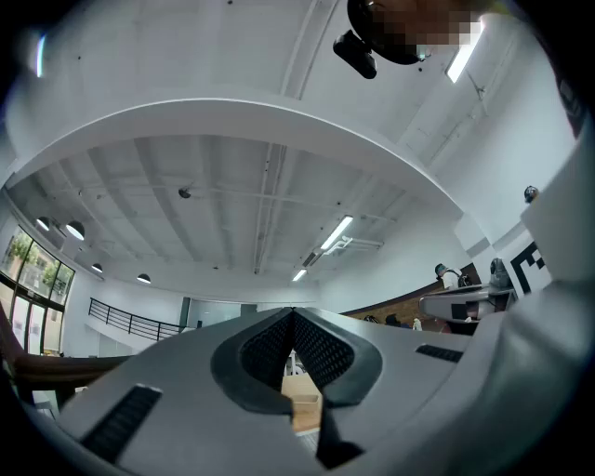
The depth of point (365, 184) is 7.1 feet.
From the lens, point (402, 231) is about 8.6 feet away.
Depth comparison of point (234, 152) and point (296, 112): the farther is point (234, 152).
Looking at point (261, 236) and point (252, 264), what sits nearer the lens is point (261, 236).
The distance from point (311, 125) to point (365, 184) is 6.2 feet.
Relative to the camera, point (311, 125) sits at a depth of 2.2 feet.
